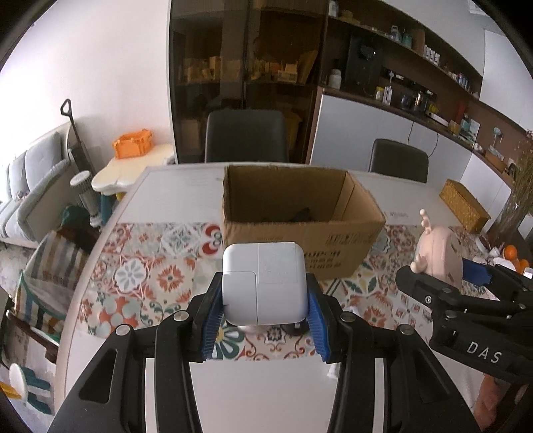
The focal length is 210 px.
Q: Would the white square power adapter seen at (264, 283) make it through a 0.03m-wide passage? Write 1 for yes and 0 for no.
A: 0
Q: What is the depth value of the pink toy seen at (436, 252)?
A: 0.10m
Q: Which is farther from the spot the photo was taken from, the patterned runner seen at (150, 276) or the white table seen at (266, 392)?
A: the patterned runner
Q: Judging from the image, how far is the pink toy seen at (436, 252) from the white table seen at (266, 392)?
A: 0.27m
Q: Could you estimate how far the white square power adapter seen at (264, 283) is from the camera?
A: 0.10m
